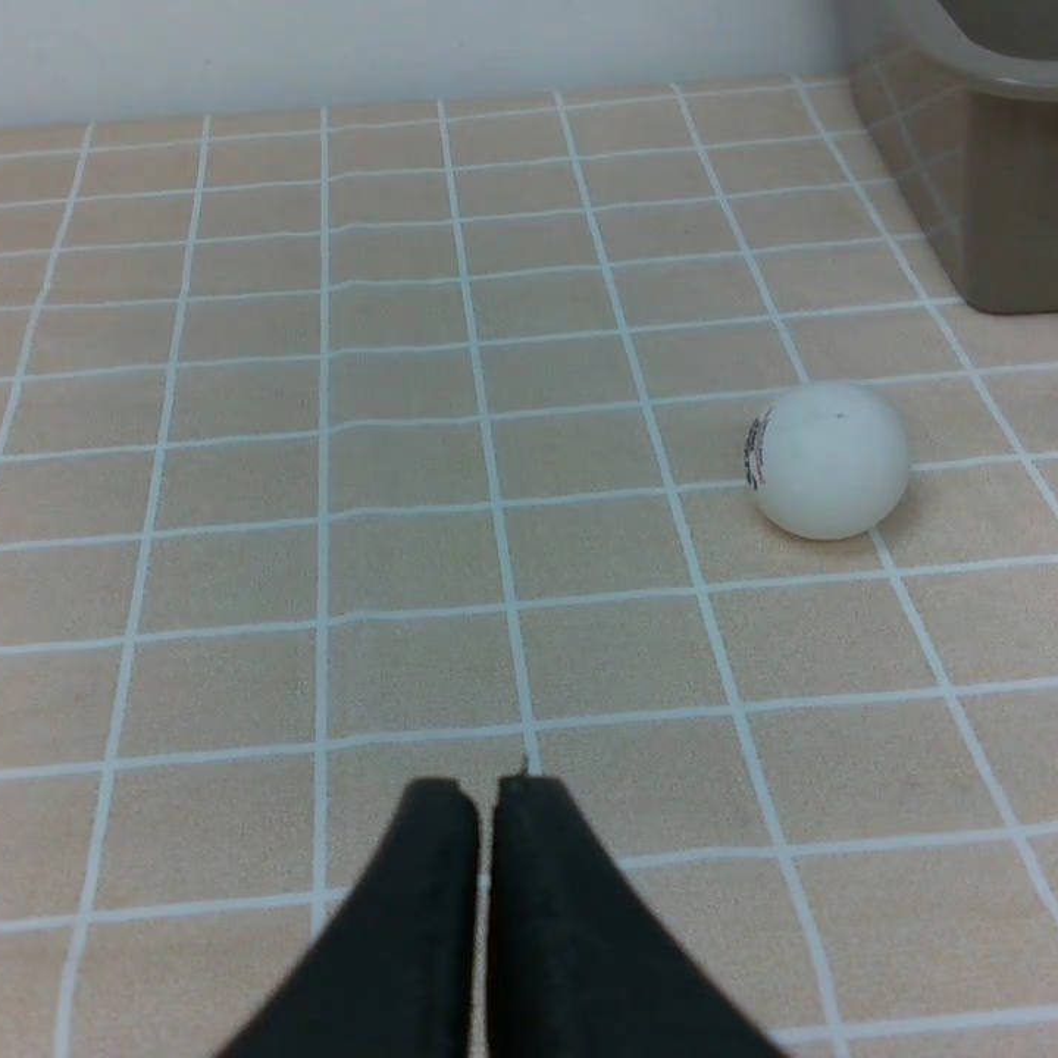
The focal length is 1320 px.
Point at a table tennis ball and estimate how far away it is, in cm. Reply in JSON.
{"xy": [825, 445], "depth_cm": 32.0}
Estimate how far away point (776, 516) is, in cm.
33.5
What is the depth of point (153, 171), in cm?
52.0
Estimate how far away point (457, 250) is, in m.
0.46
